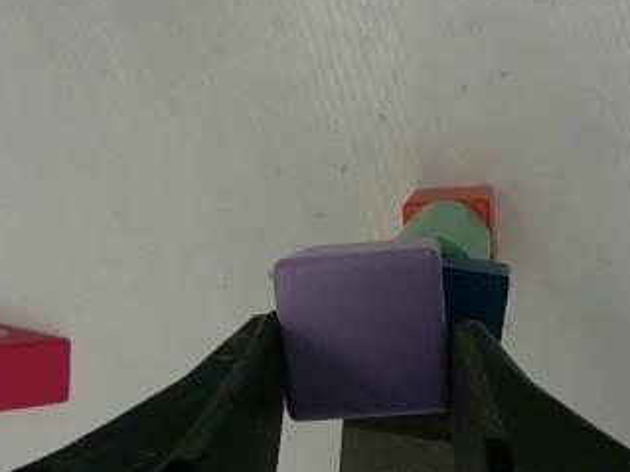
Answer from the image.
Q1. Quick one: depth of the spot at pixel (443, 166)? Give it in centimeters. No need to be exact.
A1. It's 28 cm away.

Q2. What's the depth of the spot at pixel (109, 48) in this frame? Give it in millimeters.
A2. It's roughly 304 mm from the lens.

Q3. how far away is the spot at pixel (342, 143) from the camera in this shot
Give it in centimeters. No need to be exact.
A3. It's roughly 29 cm from the lens.

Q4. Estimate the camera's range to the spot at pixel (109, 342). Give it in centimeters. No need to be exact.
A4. Approximately 33 cm.

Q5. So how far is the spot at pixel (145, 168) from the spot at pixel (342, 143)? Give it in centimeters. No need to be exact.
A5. Somewhere around 8 cm.

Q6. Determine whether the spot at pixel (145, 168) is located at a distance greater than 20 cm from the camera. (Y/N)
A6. Y

